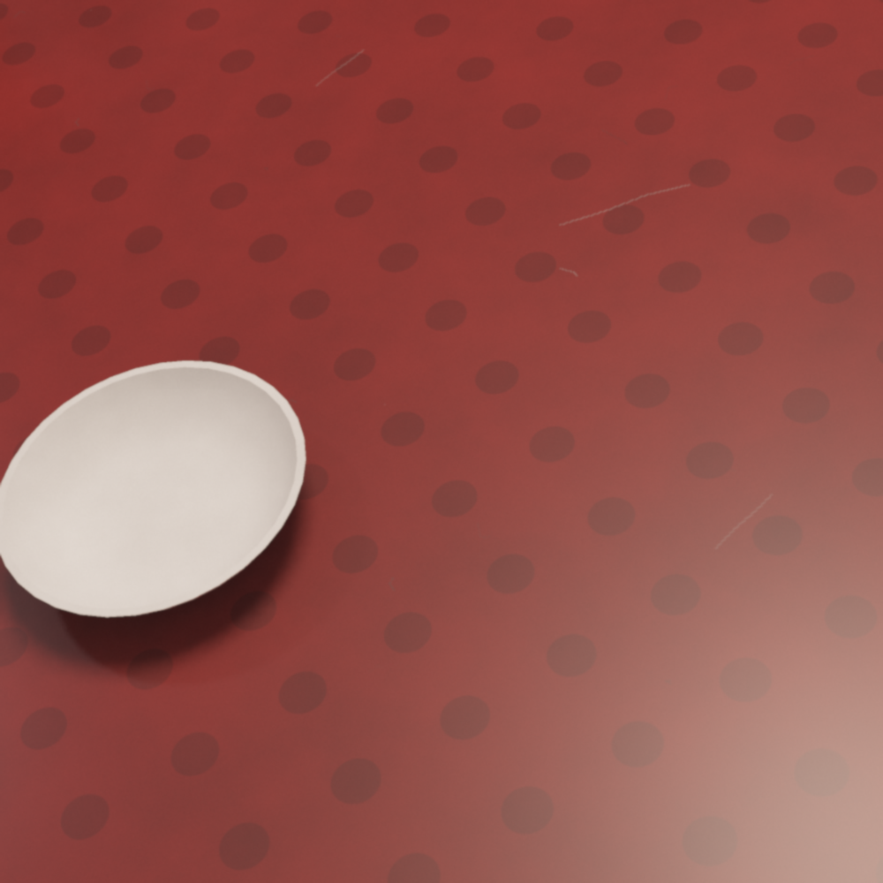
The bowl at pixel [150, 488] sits 68.4 cm from the camera.
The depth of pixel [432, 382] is 69.5 cm.
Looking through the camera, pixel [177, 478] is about 68.5 cm away.
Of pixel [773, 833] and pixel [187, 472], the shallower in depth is pixel [773, 833].
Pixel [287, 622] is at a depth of 63.8 cm.
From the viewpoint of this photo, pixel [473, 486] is 66.0 cm away.
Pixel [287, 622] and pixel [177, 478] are 8.0 cm apart.
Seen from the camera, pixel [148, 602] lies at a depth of 64.0 cm.
